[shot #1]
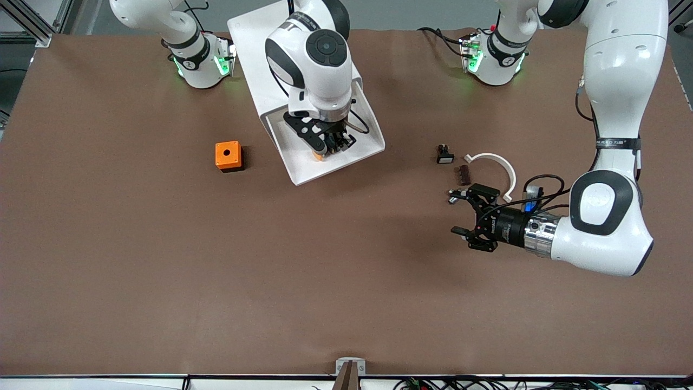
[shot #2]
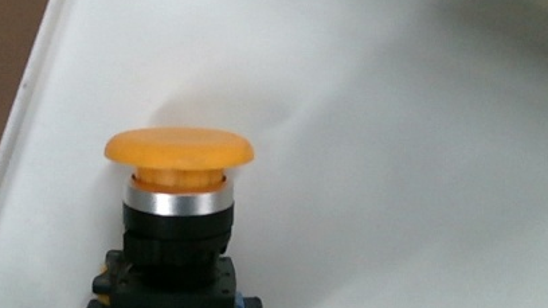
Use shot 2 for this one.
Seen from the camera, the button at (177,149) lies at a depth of 6.4 in.
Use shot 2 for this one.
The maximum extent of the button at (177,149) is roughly 1.8 in.
